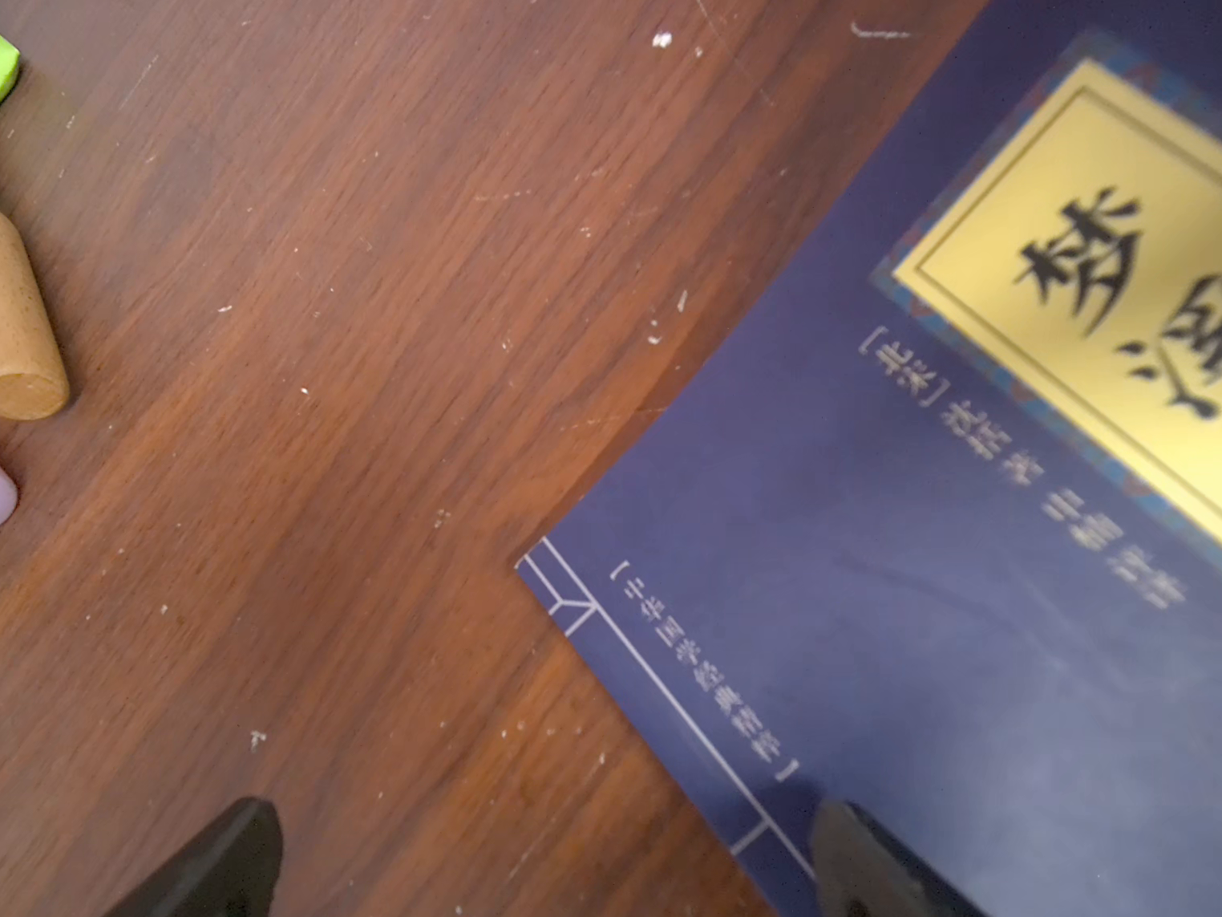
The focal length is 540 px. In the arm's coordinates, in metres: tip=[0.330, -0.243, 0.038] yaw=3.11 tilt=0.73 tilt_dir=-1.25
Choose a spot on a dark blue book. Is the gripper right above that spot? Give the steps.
Dark blue book: at (933, 580)
Spot straight below the gripper: (579, 770)
Gap right in the picture ~ 0.068 m
Gap up in the picture ~ 0.036 m
Picture right, in the arm's axes = (cos(yaw), sin(yaw)) = (cos(3.11), sin(3.11)) = (-1.000, 0.032)
Picture up, in the arm's axes = (-sin(yaw), cos(yaw)) = (-0.032, -1.000)
Move = gap right * picture right + gap up * picture up = 0.068 * (-1.000, 0.032) + 0.036 * (-0.032, -1.000) = (-0.069, -0.034) m
Target = tip + move = (0.330, -0.243) + (-0.069, -0.034) = (0.261, -0.277) m
Length of the move = sqrt((-0.069)**2 + (-0.034)**2) = 0.077 m
Lined up (within 0.02 m)? 0.077 >= 0.02, so no
